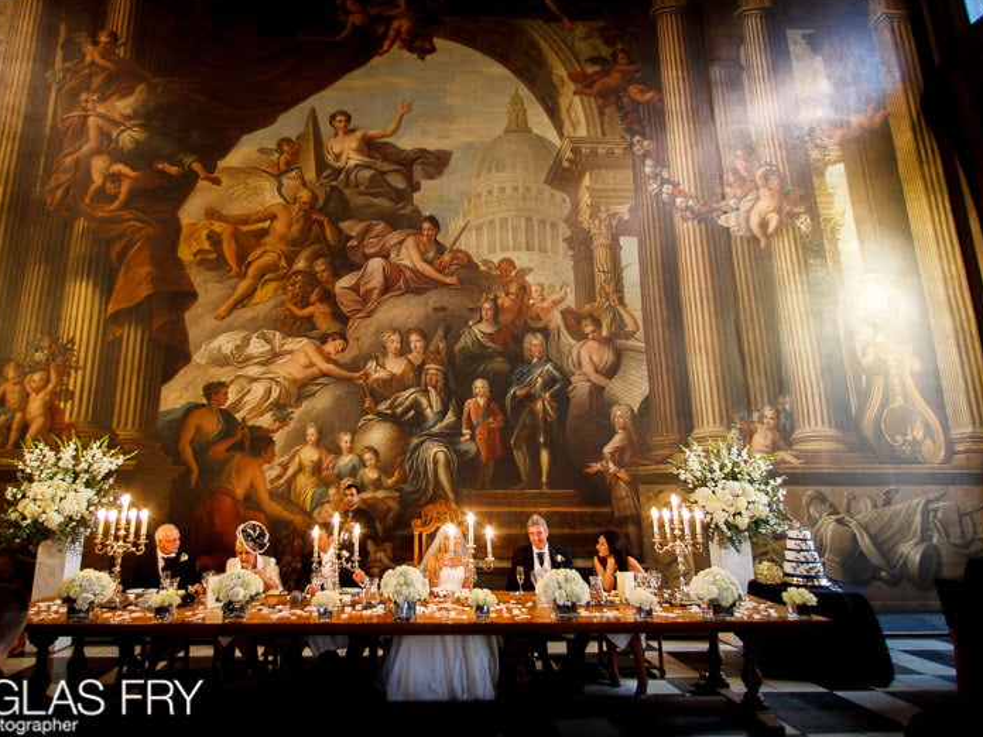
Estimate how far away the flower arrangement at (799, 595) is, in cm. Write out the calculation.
Endpoints: (781, 595), (817, 598)
Real size ~ 28.8 cm
Size in pixels = sqrt((817 - 781)**2 + (598 - 595)**2) = 36 px
Focal length ~ 630 px
Depth = focal length * real size / size in pixels = 630 * 28.8 / 36 = 504.0 cm
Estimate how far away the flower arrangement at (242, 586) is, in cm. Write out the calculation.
Endpoints: (215, 588), (264, 588)
Real size ~ 38.3 cm
Size in pixels = 264 - 215 = 49 px
Depth = focal length * real size / size in pixels = 630 * 38.3 / 49 = 492.4 cm
